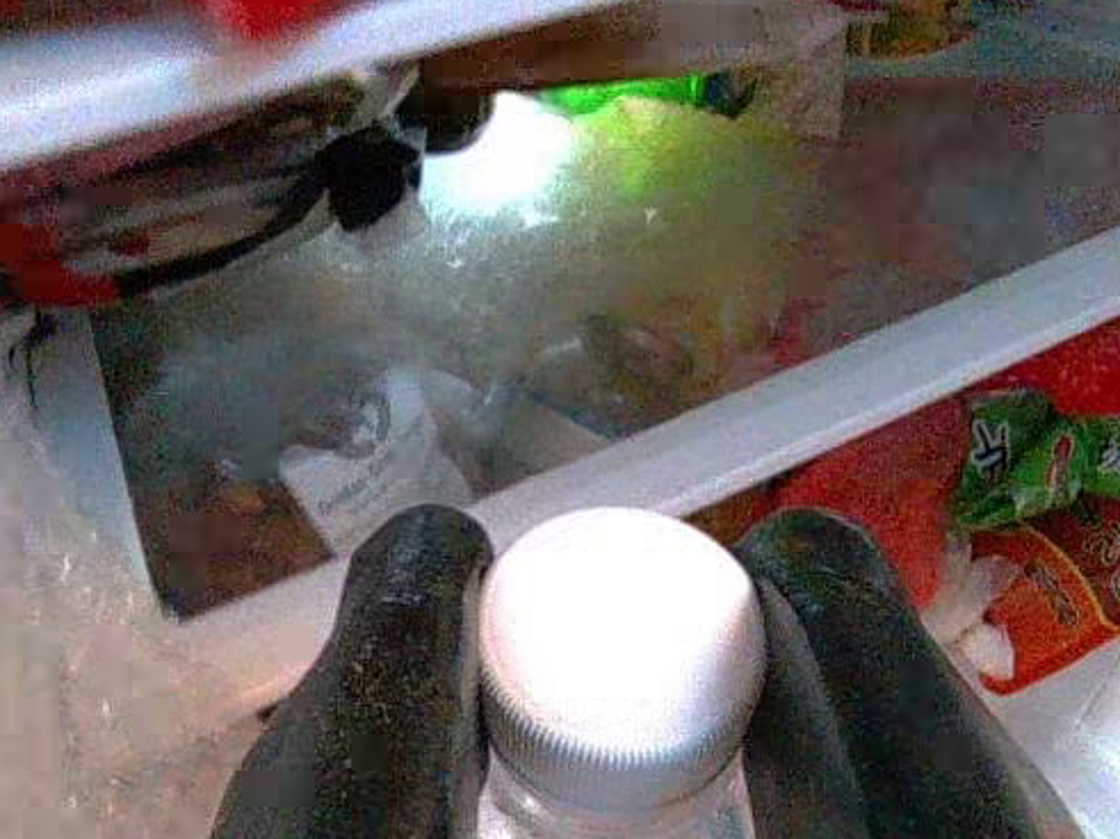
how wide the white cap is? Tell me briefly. Probably around 2.5 cm.
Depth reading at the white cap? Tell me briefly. About 8.3 cm.
